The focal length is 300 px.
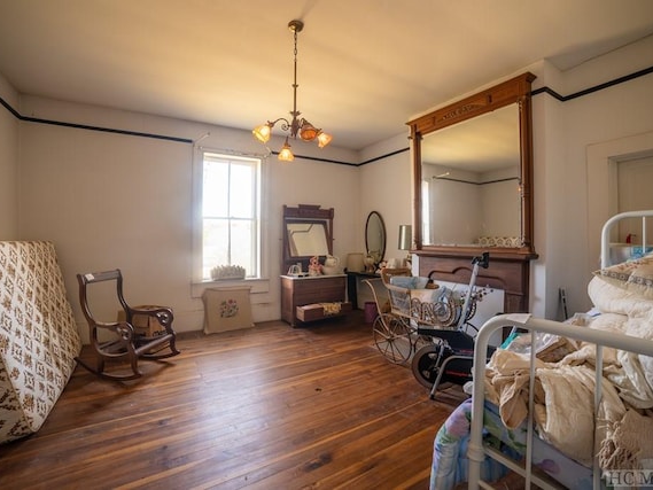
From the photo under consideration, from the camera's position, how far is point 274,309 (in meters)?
4.62

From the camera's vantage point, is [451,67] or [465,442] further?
[451,67]

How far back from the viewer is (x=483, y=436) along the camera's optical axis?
47.1 inches

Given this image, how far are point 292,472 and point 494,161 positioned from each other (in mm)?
3260

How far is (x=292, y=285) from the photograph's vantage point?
170 inches

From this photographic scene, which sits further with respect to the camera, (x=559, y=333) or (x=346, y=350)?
(x=346, y=350)

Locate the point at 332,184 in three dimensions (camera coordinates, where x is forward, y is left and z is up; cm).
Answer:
(511, -9, 103)

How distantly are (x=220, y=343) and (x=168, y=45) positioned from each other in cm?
307

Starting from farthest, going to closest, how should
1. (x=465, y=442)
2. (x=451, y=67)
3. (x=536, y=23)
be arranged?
(x=451, y=67) → (x=536, y=23) → (x=465, y=442)

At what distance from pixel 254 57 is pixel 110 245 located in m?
2.73

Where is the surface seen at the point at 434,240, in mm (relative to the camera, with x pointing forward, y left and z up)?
(3753, -1311, 56)

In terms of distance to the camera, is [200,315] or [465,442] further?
[200,315]

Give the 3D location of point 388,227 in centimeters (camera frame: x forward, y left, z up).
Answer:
(477, -96, 27)

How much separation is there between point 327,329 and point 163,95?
3.50 metres

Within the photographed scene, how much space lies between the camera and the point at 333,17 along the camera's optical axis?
2.17 meters

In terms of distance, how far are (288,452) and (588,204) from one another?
3199 millimetres

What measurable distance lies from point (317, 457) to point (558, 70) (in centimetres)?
378

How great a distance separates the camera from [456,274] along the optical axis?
3428 mm

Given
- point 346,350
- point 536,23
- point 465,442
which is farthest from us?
point 346,350

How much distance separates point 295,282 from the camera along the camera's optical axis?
14.2 ft

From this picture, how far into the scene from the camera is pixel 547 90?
2.77 metres

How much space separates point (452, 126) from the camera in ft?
11.4

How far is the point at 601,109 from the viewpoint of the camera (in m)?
2.73
